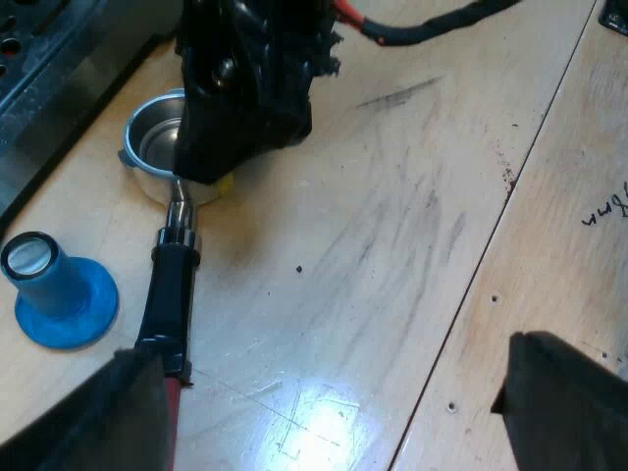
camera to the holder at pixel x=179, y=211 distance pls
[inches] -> Approx. 13.2 in
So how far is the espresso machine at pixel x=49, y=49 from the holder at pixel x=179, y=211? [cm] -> Approx. 11.0 cm
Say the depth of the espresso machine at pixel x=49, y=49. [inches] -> Approx. 12.8 in
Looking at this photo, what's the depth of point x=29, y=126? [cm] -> Approx. 31.2 cm
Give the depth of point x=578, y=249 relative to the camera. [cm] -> Approx. 37.2 cm
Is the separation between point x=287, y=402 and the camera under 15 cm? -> Nope
